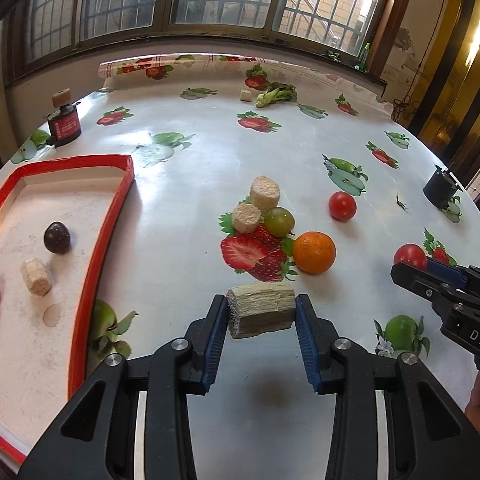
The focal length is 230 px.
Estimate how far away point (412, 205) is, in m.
0.308
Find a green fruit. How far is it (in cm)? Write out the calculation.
Position in the image: (279, 220)
Edges: (268, 211), (290, 232)
Size in pixels = sqrt((290 - 268)^2 + (232 - 211)^2) = 30 px
Actual size ≈ 2.7 cm
Depth = focal length * actual size / size in pixels = 230 * 2.7 / 30 = 20.7 cm
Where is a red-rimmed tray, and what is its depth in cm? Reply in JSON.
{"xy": [119, 207], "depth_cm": 17.6}
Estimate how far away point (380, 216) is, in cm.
26.5
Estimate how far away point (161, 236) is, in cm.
18.4
